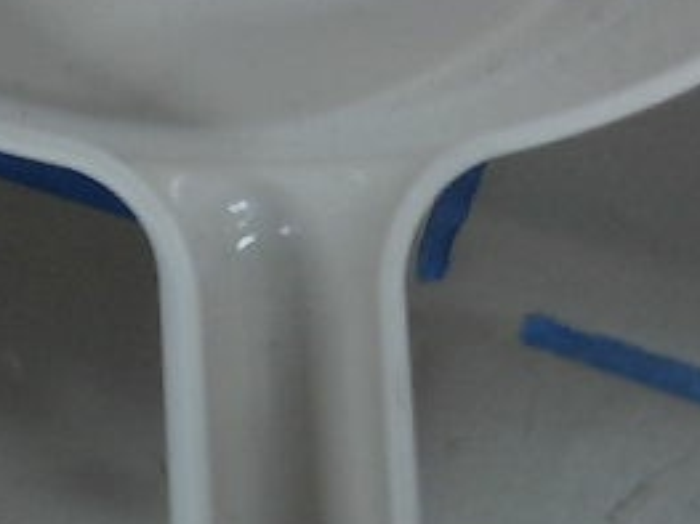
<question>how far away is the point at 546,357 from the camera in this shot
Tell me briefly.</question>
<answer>In this image, the depth of the point at 546,357 is roughly 35.0 centimeters.</answer>
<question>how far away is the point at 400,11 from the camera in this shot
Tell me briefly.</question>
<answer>In this image, the depth of the point at 400,11 is roughly 22.0 centimeters.</answer>
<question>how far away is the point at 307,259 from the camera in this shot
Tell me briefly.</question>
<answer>In this image, the depth of the point at 307,259 is roughly 15.6 centimeters.</answer>
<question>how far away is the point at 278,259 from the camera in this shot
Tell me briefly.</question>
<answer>In this image, the depth of the point at 278,259 is roughly 15.6 centimeters.</answer>
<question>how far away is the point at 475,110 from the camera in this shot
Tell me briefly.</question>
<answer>In this image, the depth of the point at 475,110 is roughly 20.0 centimeters.</answer>
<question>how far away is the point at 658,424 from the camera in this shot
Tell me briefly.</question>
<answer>In this image, the depth of the point at 658,424 is roughly 35.6 centimeters.</answer>
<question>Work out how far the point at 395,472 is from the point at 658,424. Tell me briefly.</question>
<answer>The point at 395,472 and the point at 658,424 sit about 22.1 centimeters from each other.</answer>
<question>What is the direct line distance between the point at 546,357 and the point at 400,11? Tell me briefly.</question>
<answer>The real-world distance between the point at 546,357 and the point at 400,11 is approximately 15.4 centimeters.</answer>
